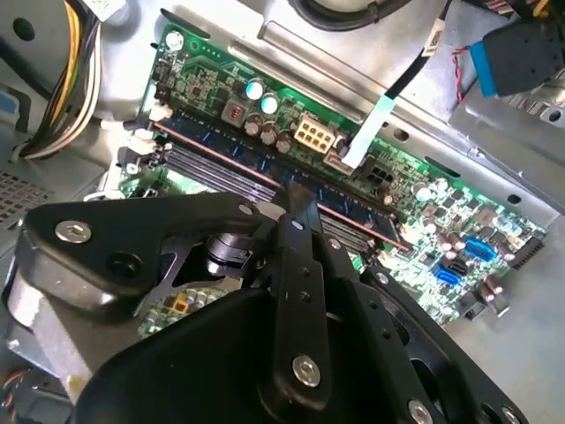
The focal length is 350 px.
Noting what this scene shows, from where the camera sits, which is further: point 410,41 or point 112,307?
point 410,41

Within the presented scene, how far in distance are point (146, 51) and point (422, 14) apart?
0.14 metres

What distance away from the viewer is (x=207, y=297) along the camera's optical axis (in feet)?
0.79

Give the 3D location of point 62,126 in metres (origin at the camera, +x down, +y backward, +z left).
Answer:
(-0.044, -0.180, 0.114)

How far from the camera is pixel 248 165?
162 mm

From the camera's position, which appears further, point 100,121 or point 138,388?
point 100,121

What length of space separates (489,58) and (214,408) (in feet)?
0.47

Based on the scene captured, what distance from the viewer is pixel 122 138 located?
0.639ft

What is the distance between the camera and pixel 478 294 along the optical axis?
229 millimetres

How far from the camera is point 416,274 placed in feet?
0.75

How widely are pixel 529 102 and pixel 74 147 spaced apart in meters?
0.23

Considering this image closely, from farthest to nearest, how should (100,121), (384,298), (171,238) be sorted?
(100,121) → (384,298) → (171,238)

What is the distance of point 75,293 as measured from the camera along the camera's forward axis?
0.06 m

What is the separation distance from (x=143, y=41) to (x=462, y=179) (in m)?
0.19

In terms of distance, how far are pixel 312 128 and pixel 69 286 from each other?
0.444ft

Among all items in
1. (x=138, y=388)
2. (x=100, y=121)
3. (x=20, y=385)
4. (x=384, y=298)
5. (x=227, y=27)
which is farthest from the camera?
(x=20, y=385)

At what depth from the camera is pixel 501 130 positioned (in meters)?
0.15

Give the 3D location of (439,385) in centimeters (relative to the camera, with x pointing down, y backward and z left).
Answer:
(4.5, -8.9, -4.0)

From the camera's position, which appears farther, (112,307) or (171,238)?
(171,238)

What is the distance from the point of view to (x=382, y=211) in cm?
19.6

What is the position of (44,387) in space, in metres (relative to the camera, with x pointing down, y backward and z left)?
(0.116, -0.229, 0.157)

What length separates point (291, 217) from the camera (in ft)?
0.40

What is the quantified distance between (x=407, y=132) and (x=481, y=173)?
0.171 ft
